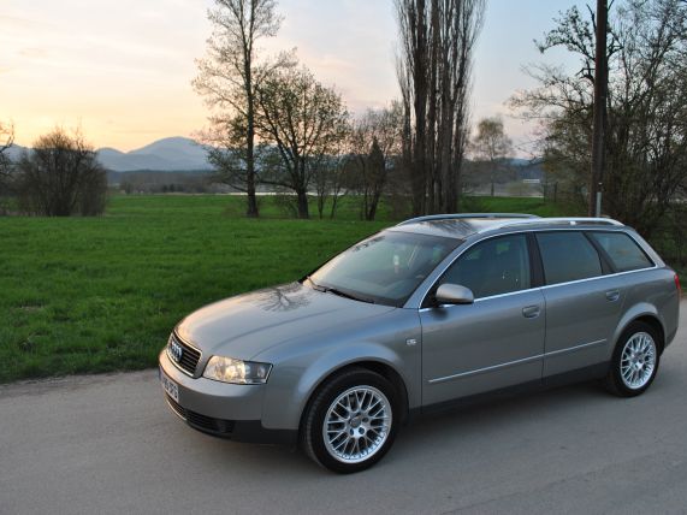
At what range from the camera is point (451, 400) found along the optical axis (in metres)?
4.13

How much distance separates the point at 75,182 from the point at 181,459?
129ft

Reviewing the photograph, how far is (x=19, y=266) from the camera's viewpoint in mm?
10382

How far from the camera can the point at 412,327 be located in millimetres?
3914

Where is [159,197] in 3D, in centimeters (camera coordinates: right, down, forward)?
(-2436, -788, 7804)

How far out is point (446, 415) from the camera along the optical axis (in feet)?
15.0

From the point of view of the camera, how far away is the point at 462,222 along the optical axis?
16.9 ft

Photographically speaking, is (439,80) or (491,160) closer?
(439,80)

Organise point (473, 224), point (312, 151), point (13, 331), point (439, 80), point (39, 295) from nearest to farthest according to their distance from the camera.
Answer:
point (473, 224) < point (13, 331) < point (39, 295) < point (439, 80) < point (312, 151)

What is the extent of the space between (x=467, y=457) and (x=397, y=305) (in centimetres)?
110

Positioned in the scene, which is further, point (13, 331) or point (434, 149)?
point (434, 149)

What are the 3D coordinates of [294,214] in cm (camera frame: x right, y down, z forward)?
(-307, -266, 3678)

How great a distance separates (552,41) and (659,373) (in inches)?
474

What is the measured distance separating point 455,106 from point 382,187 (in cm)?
1336

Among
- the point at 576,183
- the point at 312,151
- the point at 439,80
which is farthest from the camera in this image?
the point at 312,151

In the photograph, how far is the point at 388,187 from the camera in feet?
122

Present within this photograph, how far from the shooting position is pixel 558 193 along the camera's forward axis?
52.4 feet

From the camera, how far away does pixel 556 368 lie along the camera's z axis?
4617mm

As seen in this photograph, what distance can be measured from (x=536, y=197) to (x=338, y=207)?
18495 millimetres

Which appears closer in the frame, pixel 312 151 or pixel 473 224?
pixel 473 224

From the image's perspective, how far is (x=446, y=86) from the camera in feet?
81.1

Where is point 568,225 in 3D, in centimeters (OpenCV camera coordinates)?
(192, -27, 506)

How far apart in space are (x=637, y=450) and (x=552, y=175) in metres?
12.9
